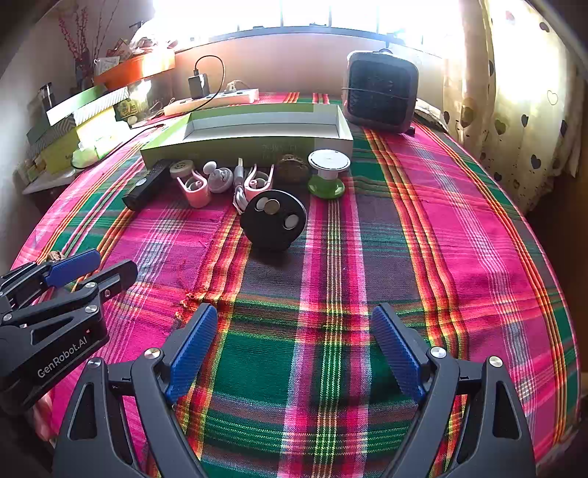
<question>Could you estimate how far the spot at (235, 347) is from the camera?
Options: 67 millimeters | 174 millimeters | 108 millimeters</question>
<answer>108 millimeters</answer>
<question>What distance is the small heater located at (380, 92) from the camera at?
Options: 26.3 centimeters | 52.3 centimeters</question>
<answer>26.3 centimeters</answer>
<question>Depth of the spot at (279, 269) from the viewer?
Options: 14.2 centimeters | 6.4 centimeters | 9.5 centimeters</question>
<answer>14.2 centimeters</answer>
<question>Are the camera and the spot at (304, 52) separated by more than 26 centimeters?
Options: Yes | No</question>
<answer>Yes</answer>
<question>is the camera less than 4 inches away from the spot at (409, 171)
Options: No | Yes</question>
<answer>No</answer>
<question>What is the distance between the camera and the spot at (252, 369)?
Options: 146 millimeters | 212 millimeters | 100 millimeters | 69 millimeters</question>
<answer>100 millimeters</answer>
